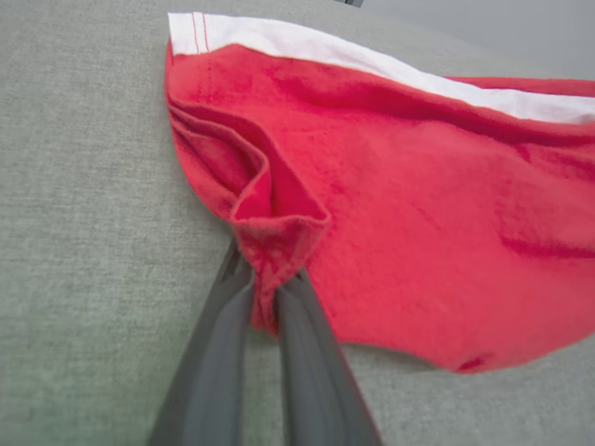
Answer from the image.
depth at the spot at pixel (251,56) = 14 cm
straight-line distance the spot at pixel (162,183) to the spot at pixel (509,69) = 35 cm
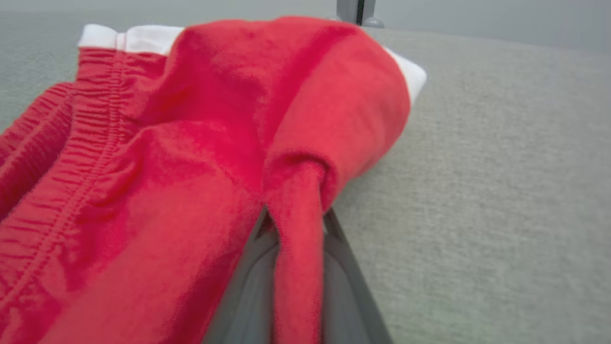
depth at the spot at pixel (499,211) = 12 cm
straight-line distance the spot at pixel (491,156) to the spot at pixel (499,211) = 3 cm
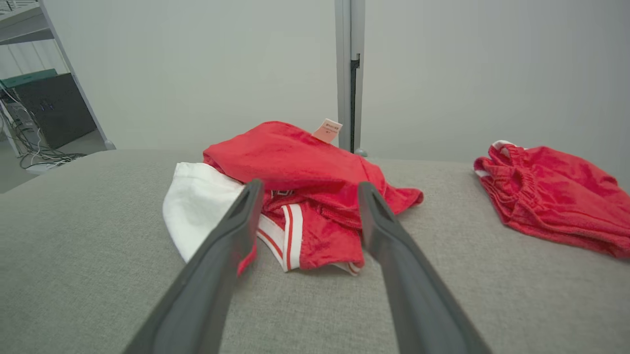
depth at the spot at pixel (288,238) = 21 cm
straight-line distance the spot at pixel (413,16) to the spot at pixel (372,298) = 57 cm
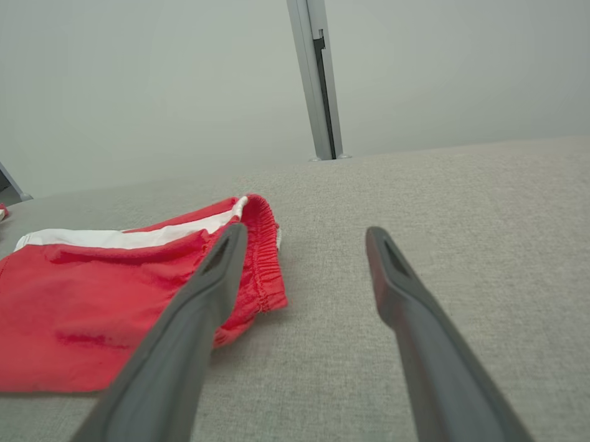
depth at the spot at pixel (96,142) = 81 cm
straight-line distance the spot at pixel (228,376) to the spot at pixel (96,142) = 85 cm
